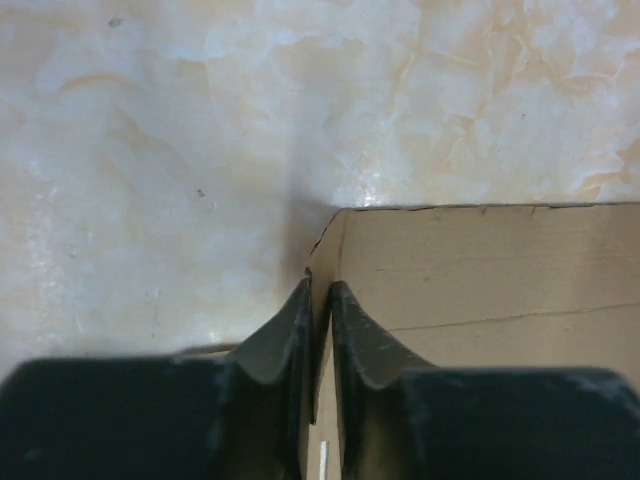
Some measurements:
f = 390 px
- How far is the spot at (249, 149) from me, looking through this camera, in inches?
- 5.6 in, roughly.
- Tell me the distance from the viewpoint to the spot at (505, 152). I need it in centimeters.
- It's 16.9 cm away.
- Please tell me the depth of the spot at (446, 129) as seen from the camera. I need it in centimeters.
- 15.9 cm from the camera.
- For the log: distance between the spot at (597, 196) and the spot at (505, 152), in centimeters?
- It comes to 6.1 cm.
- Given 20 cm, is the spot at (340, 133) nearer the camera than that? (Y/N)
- Y
